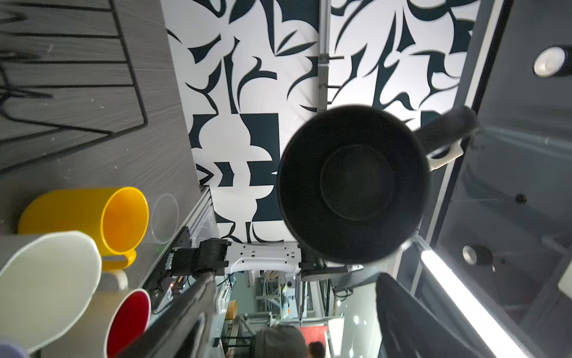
Which object, the spot at pixel (203, 143) or the spot at pixel (62, 211), has more distance to the camera? My answer is the spot at pixel (203, 143).
Which object, the spot at pixel (180, 266) or the spot at pixel (228, 218), has more distance to the camera? My answer is the spot at pixel (228, 218).
Which object, the spot at pixel (466, 35) or the spot at pixel (74, 171), has more distance to the camera? My answer is the spot at pixel (466, 35).
